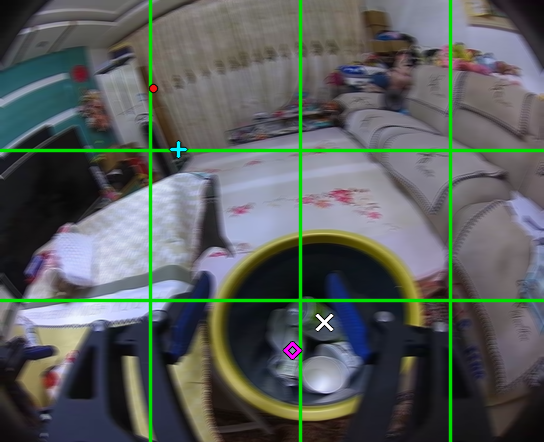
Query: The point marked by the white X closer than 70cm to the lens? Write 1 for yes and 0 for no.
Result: 1
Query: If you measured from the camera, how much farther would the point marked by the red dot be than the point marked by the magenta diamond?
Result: Approximately 171.6cm
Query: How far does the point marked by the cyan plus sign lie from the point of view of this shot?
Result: Approximately 254.8cm
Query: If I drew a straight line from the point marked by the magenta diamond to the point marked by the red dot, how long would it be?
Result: Approximately 307.5cm
